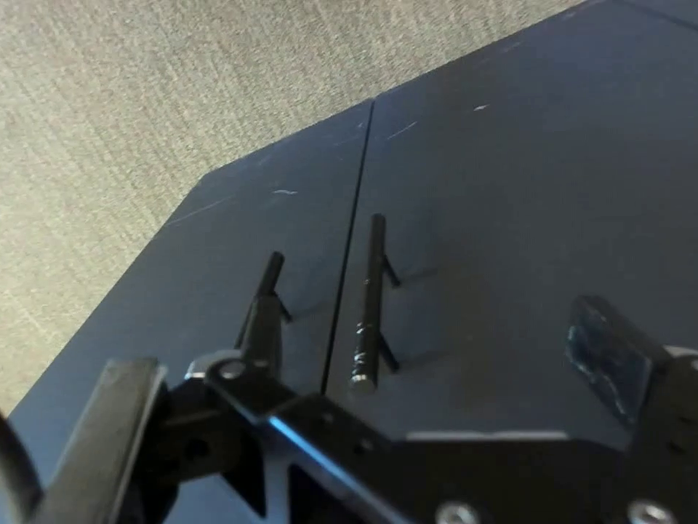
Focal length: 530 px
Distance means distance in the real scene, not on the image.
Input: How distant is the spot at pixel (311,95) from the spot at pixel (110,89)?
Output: The segment joining the spot at pixel (110,89) and the spot at pixel (311,95) has a length of 0.360 m.
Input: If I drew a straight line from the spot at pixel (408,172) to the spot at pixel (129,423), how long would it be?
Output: The distance from the spot at pixel (408,172) to the spot at pixel (129,423) is 0.435 m.
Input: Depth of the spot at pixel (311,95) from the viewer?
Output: The distance between the lens and the spot at pixel (311,95) is 0.915 m.
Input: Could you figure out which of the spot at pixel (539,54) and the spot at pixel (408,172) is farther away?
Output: Between the spot at pixel (539,54) and the spot at pixel (408,172), the object deeper in the scene is the spot at pixel (539,54).
